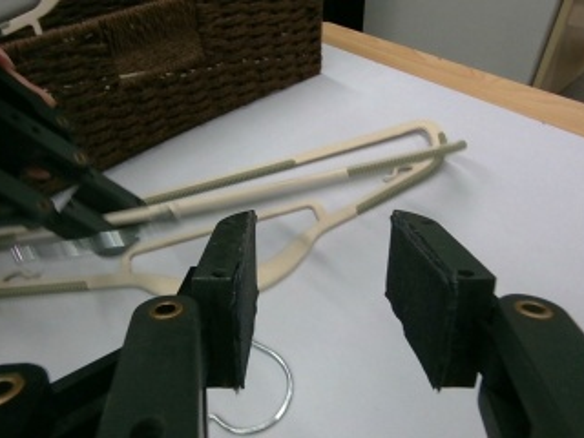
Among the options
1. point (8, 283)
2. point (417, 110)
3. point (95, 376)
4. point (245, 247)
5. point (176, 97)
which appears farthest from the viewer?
point (417, 110)

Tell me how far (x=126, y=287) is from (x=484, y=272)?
24.9 centimetres

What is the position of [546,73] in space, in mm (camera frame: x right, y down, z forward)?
(830, -473, 1288)

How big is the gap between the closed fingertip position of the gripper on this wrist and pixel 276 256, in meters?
0.165

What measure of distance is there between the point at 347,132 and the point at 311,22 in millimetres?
135

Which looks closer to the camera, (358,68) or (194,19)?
(194,19)

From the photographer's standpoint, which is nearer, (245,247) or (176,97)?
(245,247)

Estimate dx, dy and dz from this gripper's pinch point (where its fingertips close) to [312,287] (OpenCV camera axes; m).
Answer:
(0.005, 0.038, 0.144)

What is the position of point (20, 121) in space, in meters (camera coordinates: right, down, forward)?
(-0.133, -0.048, 0.193)

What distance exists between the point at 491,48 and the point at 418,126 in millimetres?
1231

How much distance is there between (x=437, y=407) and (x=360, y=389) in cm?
3.9

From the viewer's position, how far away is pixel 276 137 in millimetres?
381

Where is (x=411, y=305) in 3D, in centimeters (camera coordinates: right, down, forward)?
(2.7, 2.0, 8.9)

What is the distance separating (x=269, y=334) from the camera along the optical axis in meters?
0.236

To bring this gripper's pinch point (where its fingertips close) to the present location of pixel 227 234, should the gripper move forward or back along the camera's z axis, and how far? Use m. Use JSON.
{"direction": "back", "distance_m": 0.022}

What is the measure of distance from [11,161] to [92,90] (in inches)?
5.28

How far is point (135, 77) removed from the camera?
13.20 inches

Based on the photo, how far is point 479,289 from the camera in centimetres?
7.1

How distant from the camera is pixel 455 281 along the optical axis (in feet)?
0.235

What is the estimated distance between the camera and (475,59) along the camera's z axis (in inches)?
54.95

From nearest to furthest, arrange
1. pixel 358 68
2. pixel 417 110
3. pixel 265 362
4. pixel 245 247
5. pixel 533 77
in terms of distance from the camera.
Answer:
pixel 245 247, pixel 265 362, pixel 417 110, pixel 358 68, pixel 533 77

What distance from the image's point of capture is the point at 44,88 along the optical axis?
29.6 cm

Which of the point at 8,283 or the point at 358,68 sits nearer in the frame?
the point at 8,283

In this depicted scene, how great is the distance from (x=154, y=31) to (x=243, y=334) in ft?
1.055

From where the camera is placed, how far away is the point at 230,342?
2.92 inches

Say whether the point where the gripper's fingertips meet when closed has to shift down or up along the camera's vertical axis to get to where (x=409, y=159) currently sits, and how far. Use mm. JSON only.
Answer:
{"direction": "up", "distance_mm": 56}

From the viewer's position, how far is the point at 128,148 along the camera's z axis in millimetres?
365
